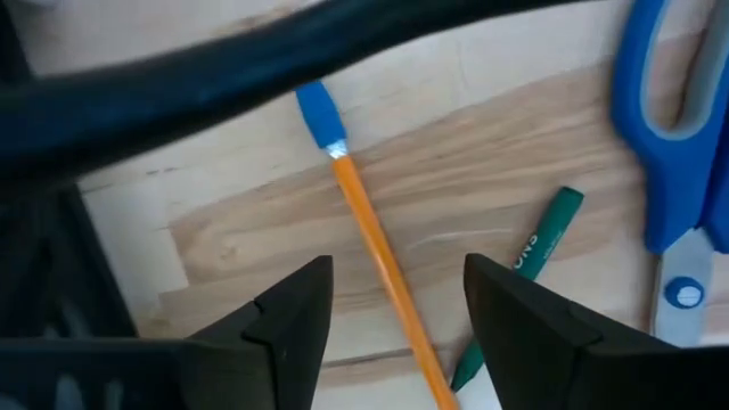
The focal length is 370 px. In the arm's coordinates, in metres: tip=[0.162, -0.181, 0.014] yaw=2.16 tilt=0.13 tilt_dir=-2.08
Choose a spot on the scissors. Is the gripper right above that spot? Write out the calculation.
Scissors: at (681, 153)
Spot straight below the gripper: (399, 242)
Error right in the image ~ 0.087 m
Error up in the image ~ 0.035 m
Image right, in the arm's axes = (cos(yaw), sin(yaw)) = (cos(2.16), sin(2.16)) = (-0.556, 0.831)
Image up, in the arm's axes = (-sin(yaw), cos(yaw)) = (-0.831, -0.556)
Move = error right * image right + error up * image up = 0.087 * (-0.556, 0.831) + 0.035 * (-0.831, -0.556) = (-0.077, 0.053) m
Target = tip + move = (0.162, -0.181) + (-0.077, 0.053) = (0.085, -0.128) m
Length of the move = sqrt((-0.077)**2 + 0.053**2) = 0.093 m
Lined up (within 0.02 m)? 0.093 >= 0.02, so no
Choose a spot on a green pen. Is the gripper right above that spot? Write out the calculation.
Green pen: at (542, 240)
Spot straight below the gripper: (399, 242)
Error right in the image ~ 0.050 m
Error up in the image ~ 0.003 m
Image right, in the arm's axes = (cos(yaw), sin(yaw)) = (cos(2.16), sin(2.16)) = (-0.556, 0.831)
Image up, in the arm's axes = (-sin(yaw), cos(yaw)) = (-0.831, -0.556)
Move = error right * image right + error up * image up = 0.050 * (-0.556, 0.831) + 0.003 * (-0.831, -0.556) = (-0.030, 0.040) m
Target = tip + move = (0.162, -0.181) + (-0.030, 0.040) = (0.132, -0.141) m
Length of the move = sqrt((-0.030)**2 + 0.040**2) = 0.050 m
Lined up (within 0.02 m)? 0.050 >= 0.02, so no
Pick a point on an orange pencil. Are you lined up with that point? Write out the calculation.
Orange pencil: at (314, 100)
Spot straight below the gripper: (399, 242)
Error right in the image ~ -0.029 m
Error up in the image ~ 0.051 m
Image right, in the arm's axes = (cos(yaw), sin(yaw)) = (cos(2.16), sin(2.16)) = (-0.556, 0.831)
Image up, in the arm's axes = (-sin(yaw), cos(yaw)) = (-0.831, -0.556)
Move = error right * image right + error up * image up = -0.029 * (-0.556, 0.831) + 0.051 * (-0.831, -0.556) = (-0.026, -0.052) m
Target = tip + move = (0.162, -0.181) + (-0.026, -0.052) = (0.136, -0.233) m
Length of the move = sqrt((-0.026)**2 + (-0.052)**2) = 0.058 m
Lined up (within 0.02 m)? 0.058 >= 0.02, so no
